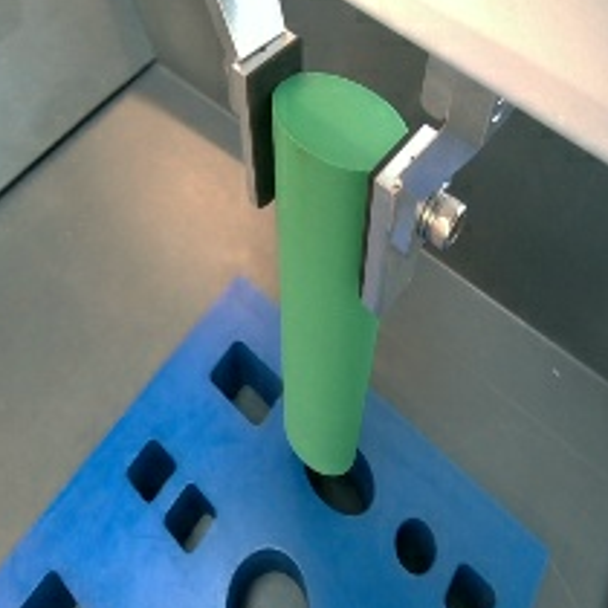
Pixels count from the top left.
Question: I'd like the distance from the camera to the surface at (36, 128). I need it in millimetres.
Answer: 440 millimetres

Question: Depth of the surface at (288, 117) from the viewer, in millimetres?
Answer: 128 millimetres

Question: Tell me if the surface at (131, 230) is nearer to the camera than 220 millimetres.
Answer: no

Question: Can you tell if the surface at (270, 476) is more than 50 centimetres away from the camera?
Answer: no

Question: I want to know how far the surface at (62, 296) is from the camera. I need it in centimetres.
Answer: 37.2 centimetres

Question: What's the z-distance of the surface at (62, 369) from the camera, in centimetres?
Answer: 34.3 centimetres

